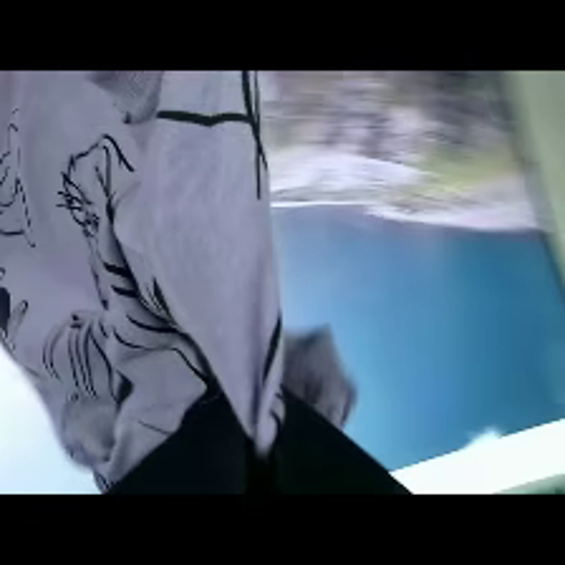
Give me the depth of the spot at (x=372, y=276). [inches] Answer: Depth: 22.7 inches.
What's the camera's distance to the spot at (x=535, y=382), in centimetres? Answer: That's 57.6 centimetres.
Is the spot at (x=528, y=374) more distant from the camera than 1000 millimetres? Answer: No.
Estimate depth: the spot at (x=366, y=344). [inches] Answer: The spot at (x=366, y=344) sits about 22.0 inches away.
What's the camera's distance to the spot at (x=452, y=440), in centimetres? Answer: Its depth is about 54.9 centimetres.
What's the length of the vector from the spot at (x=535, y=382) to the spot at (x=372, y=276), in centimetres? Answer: That's roughly 19.3 centimetres.
